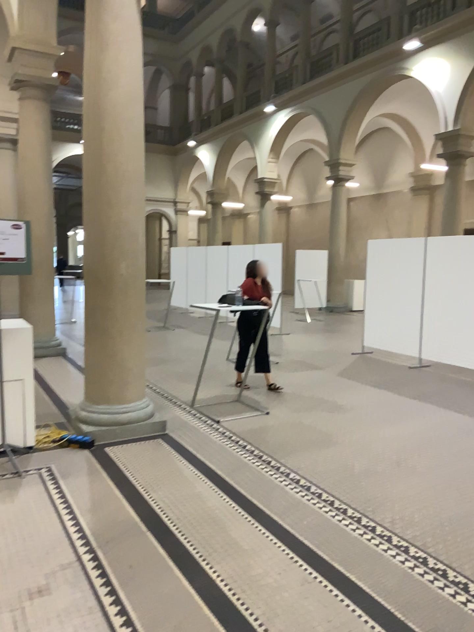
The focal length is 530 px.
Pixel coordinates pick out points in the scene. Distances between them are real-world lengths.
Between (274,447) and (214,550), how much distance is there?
5.40 feet

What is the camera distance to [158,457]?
161 inches

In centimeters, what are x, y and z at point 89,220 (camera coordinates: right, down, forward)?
(-124, -75, 445)

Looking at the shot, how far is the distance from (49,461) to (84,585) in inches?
64.6

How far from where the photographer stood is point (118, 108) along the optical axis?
436 centimetres

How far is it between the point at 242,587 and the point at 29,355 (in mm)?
2526

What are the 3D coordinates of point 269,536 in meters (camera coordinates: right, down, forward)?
(0.19, 1.28, 2.97)

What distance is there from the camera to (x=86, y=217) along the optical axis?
176 inches

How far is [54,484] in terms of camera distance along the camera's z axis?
3586 mm

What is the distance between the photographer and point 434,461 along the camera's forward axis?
4.13m

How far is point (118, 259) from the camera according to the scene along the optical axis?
4484mm

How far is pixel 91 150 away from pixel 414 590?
3.88 m

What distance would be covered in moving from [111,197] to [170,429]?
6.86 feet

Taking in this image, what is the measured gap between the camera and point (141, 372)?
470cm

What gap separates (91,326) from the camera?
4566mm

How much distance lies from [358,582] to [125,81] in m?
3.95

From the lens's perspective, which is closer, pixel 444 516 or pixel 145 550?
pixel 145 550

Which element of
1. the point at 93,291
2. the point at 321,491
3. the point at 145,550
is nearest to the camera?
the point at 145,550

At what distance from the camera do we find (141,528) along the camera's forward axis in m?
3.02

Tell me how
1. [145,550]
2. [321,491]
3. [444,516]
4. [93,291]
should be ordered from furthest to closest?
[93,291]
[321,491]
[444,516]
[145,550]

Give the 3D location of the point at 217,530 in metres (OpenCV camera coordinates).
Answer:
(-0.11, 1.27, 3.02)

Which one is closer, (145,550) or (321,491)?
(145,550)

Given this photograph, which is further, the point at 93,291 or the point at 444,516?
the point at 93,291
